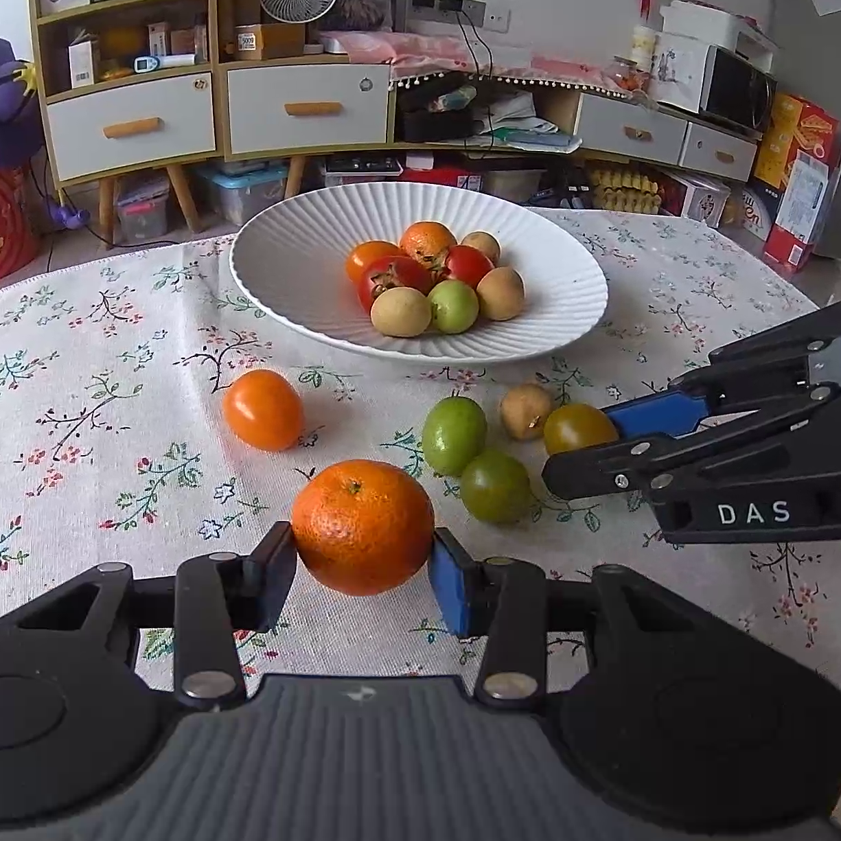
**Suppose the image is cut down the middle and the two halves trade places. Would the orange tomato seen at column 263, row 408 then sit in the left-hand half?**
No.

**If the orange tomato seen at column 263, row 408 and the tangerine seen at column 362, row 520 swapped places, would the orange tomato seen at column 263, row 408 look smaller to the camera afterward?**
No.

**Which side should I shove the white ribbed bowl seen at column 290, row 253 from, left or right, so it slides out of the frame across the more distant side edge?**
Left.

